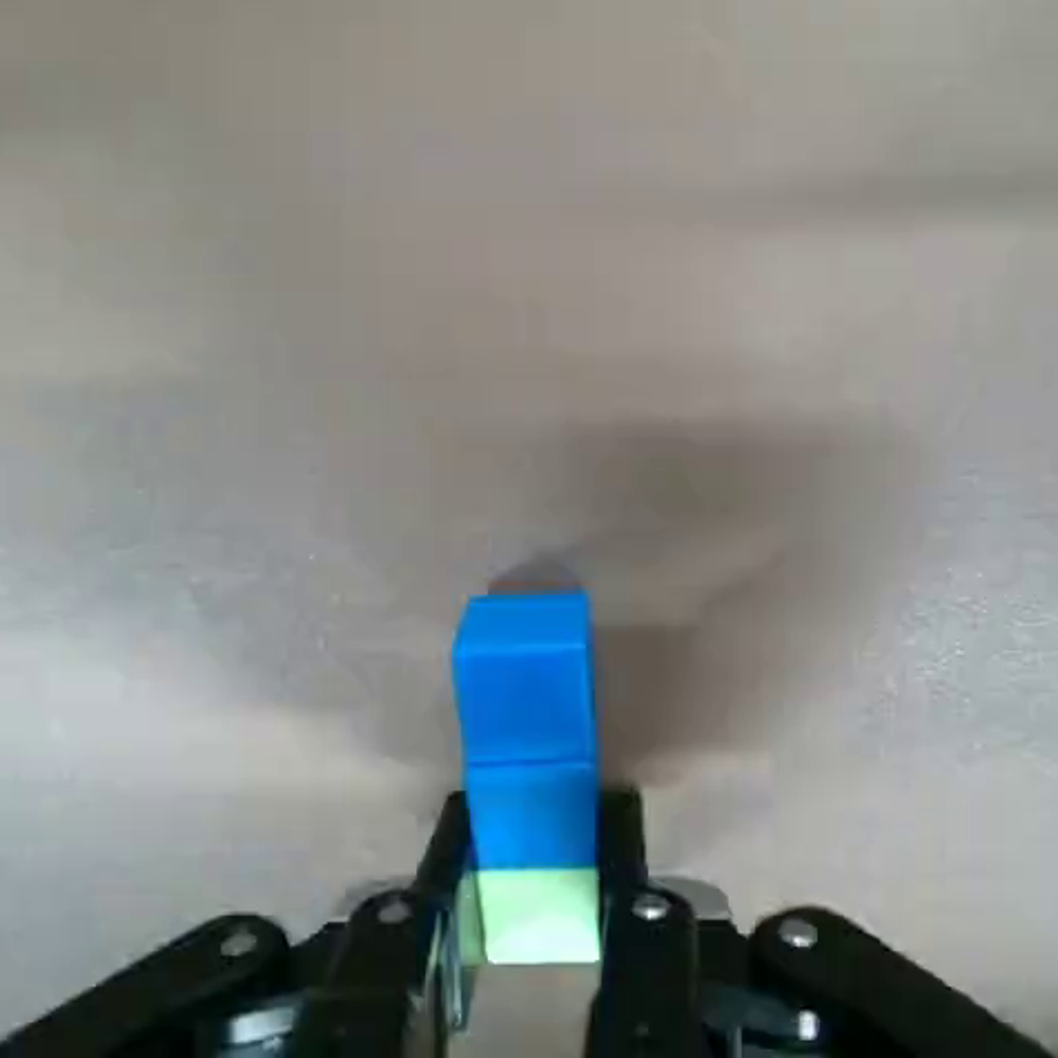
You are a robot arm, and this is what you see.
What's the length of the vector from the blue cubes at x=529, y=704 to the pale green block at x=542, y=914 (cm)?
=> It's about 4 cm.
